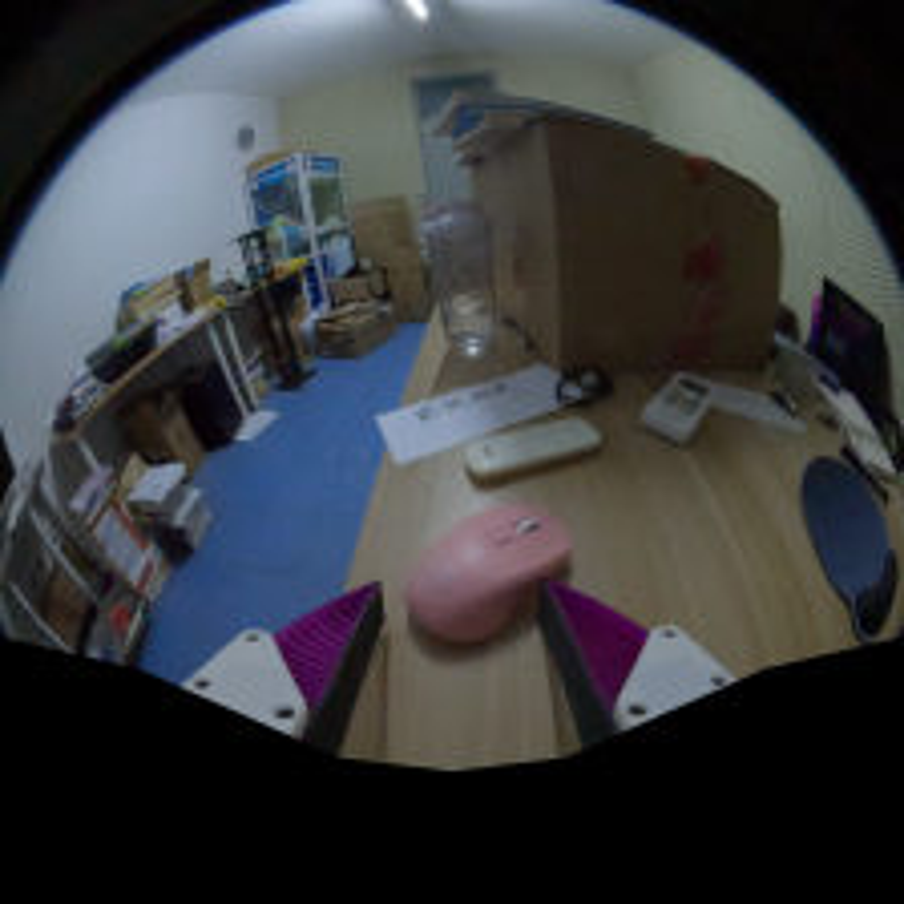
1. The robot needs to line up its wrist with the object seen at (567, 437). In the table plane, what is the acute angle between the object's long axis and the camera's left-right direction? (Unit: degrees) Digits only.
13
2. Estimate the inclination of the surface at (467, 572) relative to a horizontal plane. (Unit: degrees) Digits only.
9
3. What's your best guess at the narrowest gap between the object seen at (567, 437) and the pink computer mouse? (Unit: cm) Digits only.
5.4
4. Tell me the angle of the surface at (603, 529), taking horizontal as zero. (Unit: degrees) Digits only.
0
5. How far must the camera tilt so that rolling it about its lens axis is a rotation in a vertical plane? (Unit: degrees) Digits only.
39
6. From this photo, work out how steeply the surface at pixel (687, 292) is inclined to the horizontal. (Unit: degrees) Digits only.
89
